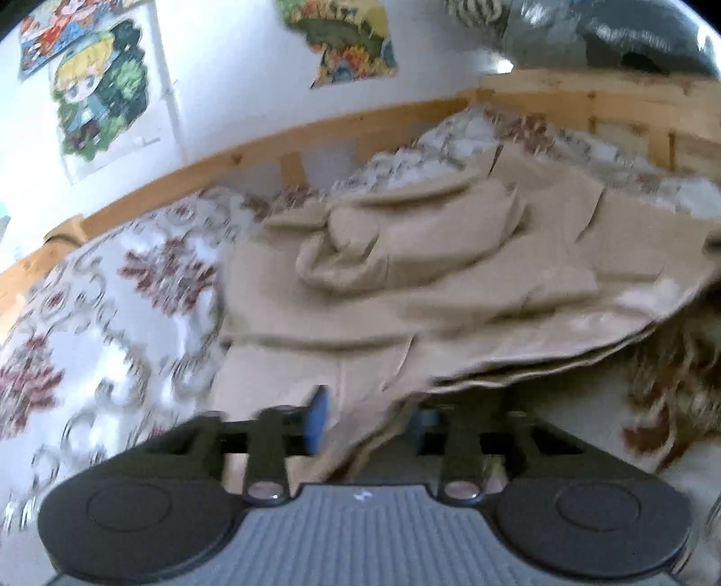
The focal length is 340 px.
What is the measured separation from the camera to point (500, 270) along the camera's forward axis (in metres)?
0.314

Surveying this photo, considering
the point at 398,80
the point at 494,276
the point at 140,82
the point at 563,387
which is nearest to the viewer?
the point at 563,387

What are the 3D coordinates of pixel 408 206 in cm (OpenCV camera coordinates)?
(5.8, -13.8, 41.5)

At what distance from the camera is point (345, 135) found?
666 millimetres

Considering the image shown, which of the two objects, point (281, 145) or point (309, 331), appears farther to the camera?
point (281, 145)

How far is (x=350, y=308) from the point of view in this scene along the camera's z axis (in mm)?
330

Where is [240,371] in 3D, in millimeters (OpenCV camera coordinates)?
(-108, 50, 277)

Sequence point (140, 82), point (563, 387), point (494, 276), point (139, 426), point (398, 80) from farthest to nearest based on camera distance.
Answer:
point (398, 80) → point (140, 82) → point (494, 276) → point (139, 426) → point (563, 387)

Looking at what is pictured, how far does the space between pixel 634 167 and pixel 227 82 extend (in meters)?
0.837

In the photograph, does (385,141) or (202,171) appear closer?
(202,171)

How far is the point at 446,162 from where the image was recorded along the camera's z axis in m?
0.569

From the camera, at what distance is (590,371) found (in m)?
0.195

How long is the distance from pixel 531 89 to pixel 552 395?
2.487 feet

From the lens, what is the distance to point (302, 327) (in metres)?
0.313

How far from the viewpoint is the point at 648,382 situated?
0.169 metres

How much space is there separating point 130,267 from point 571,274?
1.778 ft

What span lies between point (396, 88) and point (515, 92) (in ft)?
0.993

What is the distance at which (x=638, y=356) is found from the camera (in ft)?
0.612

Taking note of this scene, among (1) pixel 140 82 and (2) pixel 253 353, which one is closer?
(2) pixel 253 353

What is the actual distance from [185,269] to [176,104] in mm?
425

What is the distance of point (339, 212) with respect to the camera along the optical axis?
0.418 meters

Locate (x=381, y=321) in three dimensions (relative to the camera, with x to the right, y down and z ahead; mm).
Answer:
(15, 7, 301)

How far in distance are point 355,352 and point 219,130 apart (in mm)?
629
